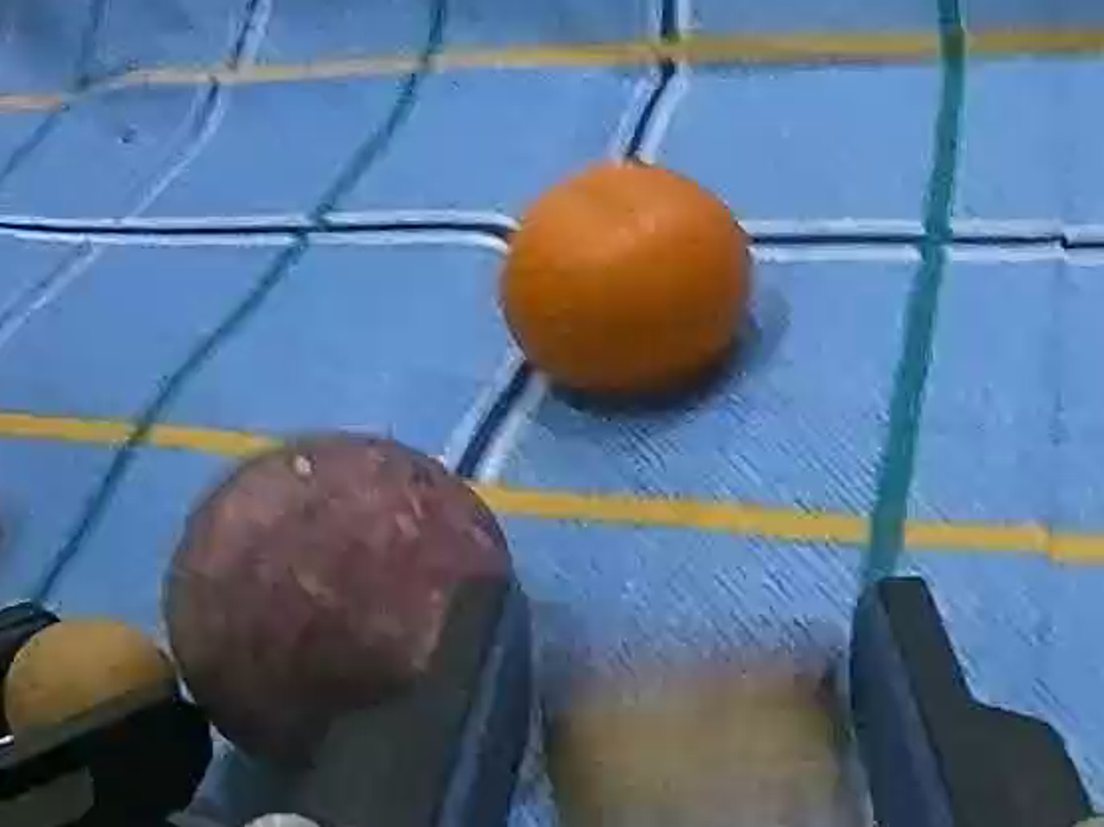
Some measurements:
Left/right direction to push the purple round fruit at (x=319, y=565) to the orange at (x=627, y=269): right.
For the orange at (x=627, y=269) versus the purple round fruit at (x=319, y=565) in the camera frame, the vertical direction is up.
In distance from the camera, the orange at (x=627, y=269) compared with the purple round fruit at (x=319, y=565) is farther.
